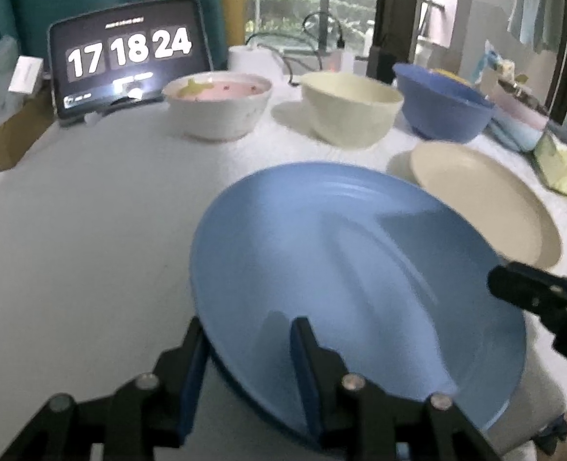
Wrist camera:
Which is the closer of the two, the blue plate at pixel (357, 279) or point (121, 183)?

The blue plate at pixel (357, 279).

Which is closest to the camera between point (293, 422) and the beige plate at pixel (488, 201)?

Point (293, 422).

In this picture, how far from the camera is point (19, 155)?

271 millimetres.

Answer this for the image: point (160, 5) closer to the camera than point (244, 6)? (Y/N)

Y.

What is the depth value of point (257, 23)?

434 millimetres.

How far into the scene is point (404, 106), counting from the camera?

369 millimetres.

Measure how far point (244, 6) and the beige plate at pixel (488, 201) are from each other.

465 millimetres.

